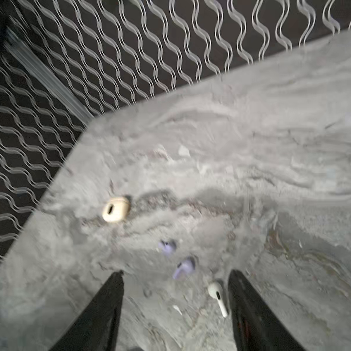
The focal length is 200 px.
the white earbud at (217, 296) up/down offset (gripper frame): 13.3 cm down.
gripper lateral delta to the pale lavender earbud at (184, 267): 1.3 cm right.
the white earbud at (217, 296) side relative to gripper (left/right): Right.
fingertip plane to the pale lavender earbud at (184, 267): 11.1 cm.
